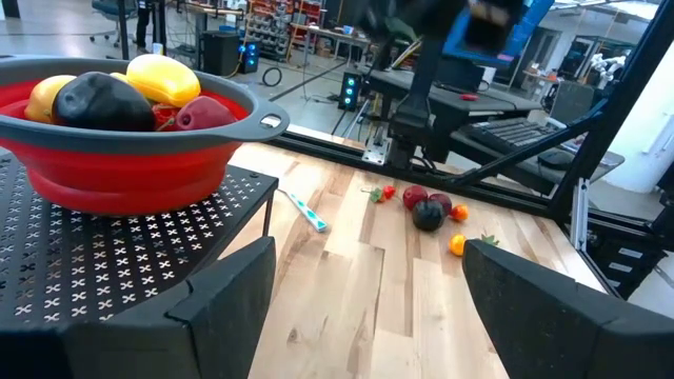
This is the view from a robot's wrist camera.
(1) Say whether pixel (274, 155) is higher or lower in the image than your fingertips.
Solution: Higher.
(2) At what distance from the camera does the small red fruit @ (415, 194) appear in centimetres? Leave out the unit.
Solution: 53.8
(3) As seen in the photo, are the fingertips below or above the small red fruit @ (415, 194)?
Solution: Below.
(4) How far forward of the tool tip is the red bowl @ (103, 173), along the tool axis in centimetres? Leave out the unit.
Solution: 9.0
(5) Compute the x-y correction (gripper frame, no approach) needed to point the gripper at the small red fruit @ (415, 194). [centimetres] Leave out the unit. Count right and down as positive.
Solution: +10.7, +13.1
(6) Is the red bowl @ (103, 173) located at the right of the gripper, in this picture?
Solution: No.
